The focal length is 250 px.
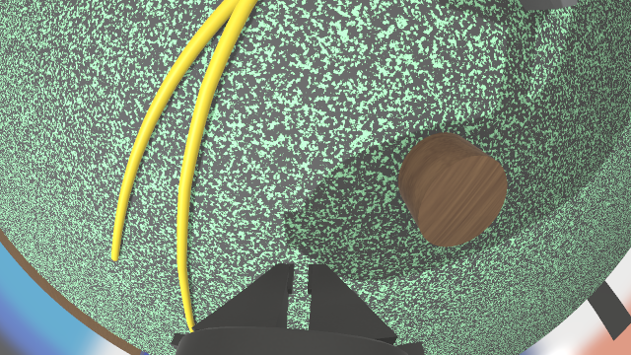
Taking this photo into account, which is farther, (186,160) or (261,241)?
(261,241)

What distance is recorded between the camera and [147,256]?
0.135m

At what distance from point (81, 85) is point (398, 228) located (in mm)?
187

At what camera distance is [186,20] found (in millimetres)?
76

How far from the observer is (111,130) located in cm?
9.5

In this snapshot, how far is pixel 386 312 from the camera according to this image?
160mm

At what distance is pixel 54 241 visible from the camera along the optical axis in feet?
0.453

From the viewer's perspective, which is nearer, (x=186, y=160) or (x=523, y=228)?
(x=186, y=160)

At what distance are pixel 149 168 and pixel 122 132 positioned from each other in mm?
24

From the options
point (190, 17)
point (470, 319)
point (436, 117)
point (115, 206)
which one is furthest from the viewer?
point (470, 319)

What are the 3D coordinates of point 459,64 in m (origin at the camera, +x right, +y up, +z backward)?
(0.061, 0.047, -0.084)

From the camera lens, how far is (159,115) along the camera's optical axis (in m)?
0.090

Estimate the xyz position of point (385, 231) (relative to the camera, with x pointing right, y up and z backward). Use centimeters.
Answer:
(3.6, -2.8, -12.3)

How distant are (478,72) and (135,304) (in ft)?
0.995

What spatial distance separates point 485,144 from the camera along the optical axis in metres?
0.101

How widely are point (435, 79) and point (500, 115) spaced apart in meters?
0.042

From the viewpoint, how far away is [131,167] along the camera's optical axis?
0.322ft
